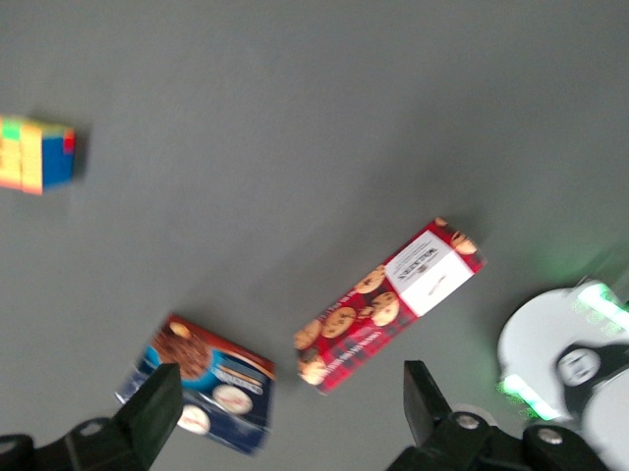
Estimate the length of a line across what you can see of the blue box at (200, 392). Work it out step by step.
True span ≈ 11.7 cm
Edges: (184, 429), (225, 339)
Span in pixels = √((225 − 184)² + (429 − 339)²) = 99 px
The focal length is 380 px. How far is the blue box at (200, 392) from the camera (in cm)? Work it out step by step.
Depth = focal length × true span / span in pixels = 380 × 11.7 / 99 = 44.9 cm
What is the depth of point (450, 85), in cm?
43.2
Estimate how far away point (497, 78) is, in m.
0.433
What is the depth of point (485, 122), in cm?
44.7
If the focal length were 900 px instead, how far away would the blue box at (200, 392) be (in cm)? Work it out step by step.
Depth = focal length × true span / span in pixels = 900 × 11.7 / 99 = 106.4 cm
